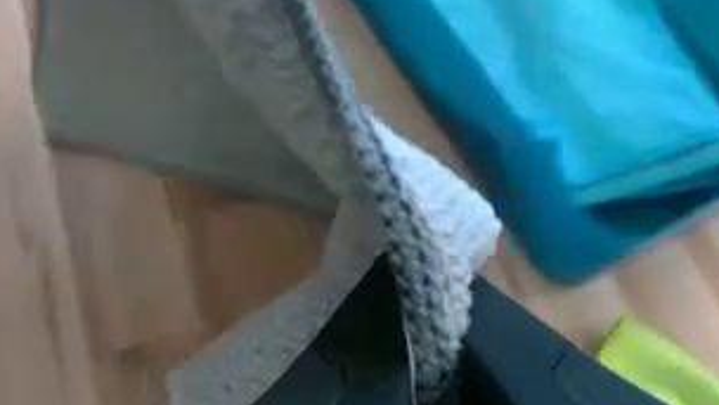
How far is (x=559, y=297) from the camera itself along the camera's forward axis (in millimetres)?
342

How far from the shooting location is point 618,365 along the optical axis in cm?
31.1

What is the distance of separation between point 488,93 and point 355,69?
0.09 m

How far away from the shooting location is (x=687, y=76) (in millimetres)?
381

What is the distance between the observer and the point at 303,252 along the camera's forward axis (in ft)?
1.10

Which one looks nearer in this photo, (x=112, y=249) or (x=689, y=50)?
(x=112, y=249)

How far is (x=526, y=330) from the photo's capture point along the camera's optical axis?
80 mm

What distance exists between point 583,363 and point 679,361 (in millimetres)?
268

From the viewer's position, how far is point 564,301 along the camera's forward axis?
1.118 ft

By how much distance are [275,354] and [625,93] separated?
0.893 ft

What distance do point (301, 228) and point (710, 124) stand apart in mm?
202

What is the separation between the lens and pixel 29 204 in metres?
0.33

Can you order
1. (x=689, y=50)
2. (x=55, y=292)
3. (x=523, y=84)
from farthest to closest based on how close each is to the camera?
(x=689, y=50) → (x=523, y=84) → (x=55, y=292)

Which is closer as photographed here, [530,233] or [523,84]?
[530,233]

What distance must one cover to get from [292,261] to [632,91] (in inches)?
7.26

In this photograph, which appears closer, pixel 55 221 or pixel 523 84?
pixel 55 221

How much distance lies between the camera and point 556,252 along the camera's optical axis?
32.2 cm

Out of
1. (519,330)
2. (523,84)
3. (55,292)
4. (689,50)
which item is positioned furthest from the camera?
(689,50)

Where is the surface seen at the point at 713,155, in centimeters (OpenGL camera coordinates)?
(16.7, 2.3, -36.1)

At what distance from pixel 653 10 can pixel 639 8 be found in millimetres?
12

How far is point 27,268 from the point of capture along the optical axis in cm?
31.4

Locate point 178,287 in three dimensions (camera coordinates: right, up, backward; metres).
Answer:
(-0.075, -0.035, -0.320)

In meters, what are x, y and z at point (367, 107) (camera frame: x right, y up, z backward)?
(0.004, 0.047, -0.376)
